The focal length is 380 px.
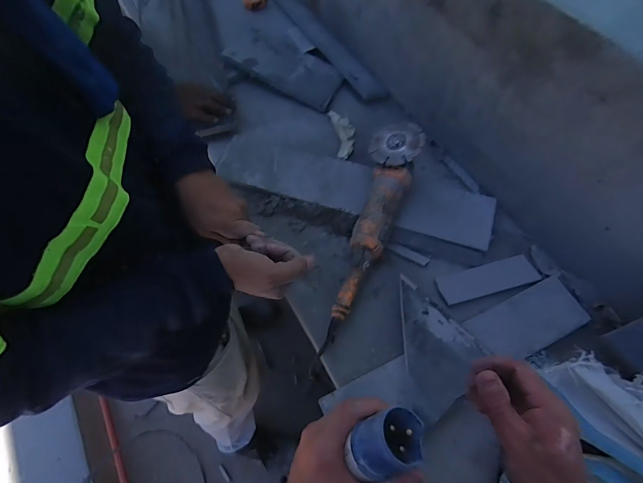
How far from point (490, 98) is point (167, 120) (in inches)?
21.26

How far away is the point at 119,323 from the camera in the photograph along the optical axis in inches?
14.92

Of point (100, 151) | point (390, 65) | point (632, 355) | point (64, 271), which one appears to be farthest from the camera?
point (390, 65)

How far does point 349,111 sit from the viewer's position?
2.970 feet

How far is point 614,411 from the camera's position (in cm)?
47.9

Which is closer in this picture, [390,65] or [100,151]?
[100,151]

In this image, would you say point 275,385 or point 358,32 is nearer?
point 358,32

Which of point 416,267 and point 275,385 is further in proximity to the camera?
point 275,385

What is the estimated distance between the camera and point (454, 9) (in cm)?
64.3

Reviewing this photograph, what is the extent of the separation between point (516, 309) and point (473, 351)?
0.120 m

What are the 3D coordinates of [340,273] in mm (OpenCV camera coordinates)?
(36, 63, 730)

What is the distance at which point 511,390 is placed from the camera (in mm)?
330

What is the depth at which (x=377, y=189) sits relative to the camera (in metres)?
0.704

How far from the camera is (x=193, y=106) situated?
0.823 metres

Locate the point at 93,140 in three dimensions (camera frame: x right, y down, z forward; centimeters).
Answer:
(-24.6, -10.9, 40.8)

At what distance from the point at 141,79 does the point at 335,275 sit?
0.450 meters

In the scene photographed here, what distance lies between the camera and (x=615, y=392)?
1.572ft

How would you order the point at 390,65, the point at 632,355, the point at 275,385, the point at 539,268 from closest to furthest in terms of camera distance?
the point at 632,355 → the point at 539,268 → the point at 390,65 → the point at 275,385

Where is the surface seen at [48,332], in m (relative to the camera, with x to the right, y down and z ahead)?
(-0.249, 0.083, 0.343)

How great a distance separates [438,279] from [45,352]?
0.593m

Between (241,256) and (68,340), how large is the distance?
176 mm

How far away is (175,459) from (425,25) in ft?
4.575

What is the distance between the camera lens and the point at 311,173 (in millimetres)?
827
